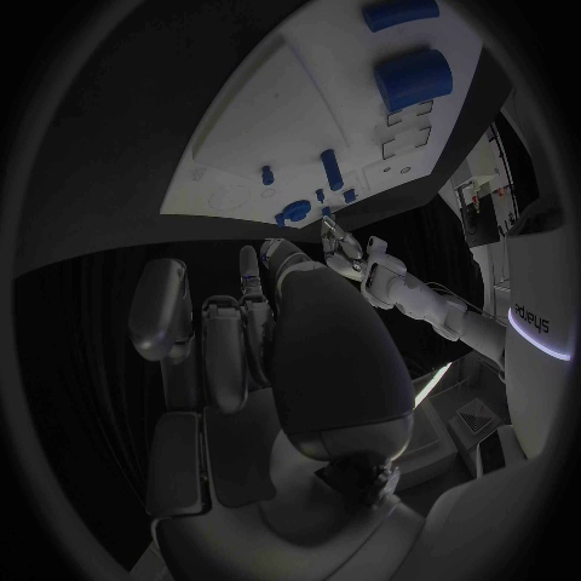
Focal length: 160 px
Next: depth of the spot at pixel (347, 212) minus depth of the spot at pixel (392, 176).
[a] 36 cm
[b] 22 cm

b

Can you tell how far the spot at pixel (369, 157) is from the camera?
[a] 154 cm
[b] 19 cm
[c] 39 cm
[d] 77 cm

b

Is the camera closer to the spot at pixel (172, 176) than to the spot at pixel (400, 219)?
[a] No
[b] Yes

b

Tell me how much more distant the spot at pixel (315, 177) is than the spot at pixel (258, 161).
[a] 6 cm
[b] 8 cm

b

how far between the spot at pixel (347, 212) and the spot at pixel (369, 157)
[a] 14 cm
[b] 28 cm

b

Length of the straight line joining the spot at pixel (315, 177) and the spot at pixel (392, 176)?
[a] 6 cm
[b] 10 cm
[c] 28 cm
[d] 17 cm

d

For the log: distance between the spot at pixel (400, 219) and the spot at pixel (258, 161)?
[a] 120 cm
[b] 63 cm
[c] 428 cm
[d] 226 cm

a

